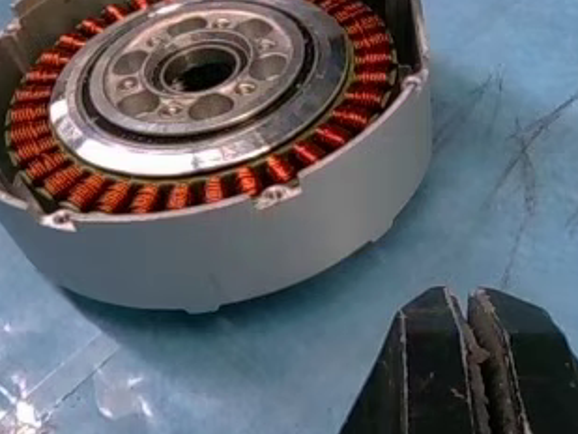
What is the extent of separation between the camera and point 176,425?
133mm

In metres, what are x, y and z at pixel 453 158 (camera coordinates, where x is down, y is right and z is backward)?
(-0.013, 0.037, -0.162)

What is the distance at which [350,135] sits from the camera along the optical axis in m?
0.14

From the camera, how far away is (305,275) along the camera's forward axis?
5.27 inches

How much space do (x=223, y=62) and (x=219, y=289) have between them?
0.06 metres

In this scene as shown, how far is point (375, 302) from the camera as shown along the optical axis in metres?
0.14

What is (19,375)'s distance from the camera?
146 millimetres

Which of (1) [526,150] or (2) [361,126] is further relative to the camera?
(1) [526,150]

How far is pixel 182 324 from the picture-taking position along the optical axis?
0.15 meters

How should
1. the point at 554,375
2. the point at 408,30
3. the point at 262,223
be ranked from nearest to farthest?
the point at 554,375
the point at 262,223
the point at 408,30

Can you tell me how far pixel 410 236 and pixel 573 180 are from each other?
3.7 centimetres

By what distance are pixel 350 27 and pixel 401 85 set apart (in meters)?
0.02

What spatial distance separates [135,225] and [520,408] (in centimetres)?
7.3

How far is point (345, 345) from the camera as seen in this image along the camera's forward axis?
13.6cm

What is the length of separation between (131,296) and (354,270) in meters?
0.04

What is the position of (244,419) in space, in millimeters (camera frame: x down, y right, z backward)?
(36, -8, -131)

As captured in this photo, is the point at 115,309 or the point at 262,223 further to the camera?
the point at 115,309

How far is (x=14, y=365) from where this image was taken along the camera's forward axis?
0.486 feet

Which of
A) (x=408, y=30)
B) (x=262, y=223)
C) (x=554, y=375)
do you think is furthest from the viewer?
(x=408, y=30)

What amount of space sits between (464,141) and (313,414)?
0.07 metres

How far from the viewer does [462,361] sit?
0.242 feet

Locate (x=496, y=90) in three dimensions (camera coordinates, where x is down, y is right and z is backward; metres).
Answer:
(-0.030, 0.050, -0.174)
